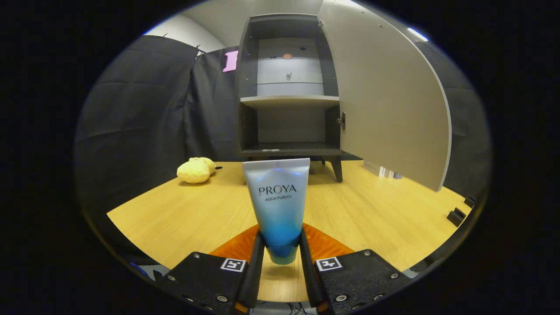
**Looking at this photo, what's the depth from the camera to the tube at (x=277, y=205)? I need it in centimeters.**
9.6

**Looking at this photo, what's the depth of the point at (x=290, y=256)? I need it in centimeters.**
11.5

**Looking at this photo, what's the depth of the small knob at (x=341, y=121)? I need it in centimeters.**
42.0

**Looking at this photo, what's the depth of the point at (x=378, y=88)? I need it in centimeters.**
19.8

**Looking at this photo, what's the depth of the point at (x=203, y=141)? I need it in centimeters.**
93.3

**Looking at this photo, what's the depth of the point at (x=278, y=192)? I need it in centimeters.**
9.4

